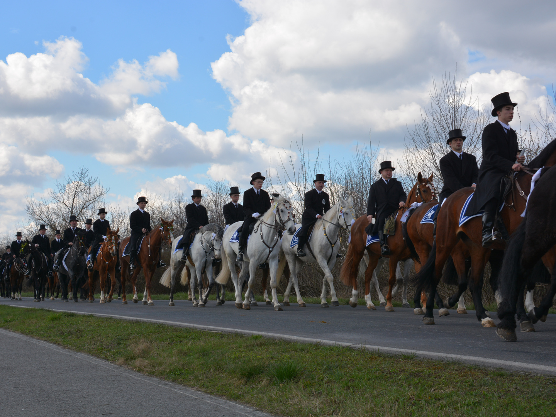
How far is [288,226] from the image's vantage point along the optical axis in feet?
41.0

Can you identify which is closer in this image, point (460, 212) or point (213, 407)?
point (213, 407)

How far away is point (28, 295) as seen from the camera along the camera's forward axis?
3356 centimetres

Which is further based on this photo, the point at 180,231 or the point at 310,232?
the point at 180,231

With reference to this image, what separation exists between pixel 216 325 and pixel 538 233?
5430 mm

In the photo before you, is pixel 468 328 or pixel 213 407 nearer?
pixel 213 407

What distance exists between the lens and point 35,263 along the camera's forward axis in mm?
24281

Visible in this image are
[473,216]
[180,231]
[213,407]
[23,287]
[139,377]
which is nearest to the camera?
[213,407]

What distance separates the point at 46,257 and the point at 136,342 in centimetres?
1897

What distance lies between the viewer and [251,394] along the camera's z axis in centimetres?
470

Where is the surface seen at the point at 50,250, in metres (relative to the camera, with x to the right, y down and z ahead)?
(-10.94, 1.99, 25.57)

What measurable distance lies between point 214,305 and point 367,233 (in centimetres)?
527

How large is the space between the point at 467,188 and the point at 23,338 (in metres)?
7.90

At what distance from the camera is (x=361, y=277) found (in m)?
15.7

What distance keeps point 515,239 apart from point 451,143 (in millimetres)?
4745

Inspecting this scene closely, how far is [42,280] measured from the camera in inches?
960

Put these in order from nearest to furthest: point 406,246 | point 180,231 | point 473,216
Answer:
point 473,216 < point 406,246 < point 180,231

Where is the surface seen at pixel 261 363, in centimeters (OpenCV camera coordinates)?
(-17, 157, 546)

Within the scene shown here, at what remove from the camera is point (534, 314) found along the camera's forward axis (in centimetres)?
662

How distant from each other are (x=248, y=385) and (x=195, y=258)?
10.7 meters

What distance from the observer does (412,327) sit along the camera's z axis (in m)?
8.08

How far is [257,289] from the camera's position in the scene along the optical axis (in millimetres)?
23752

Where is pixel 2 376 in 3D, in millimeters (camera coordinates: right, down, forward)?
(-3012, 1835, 5815)
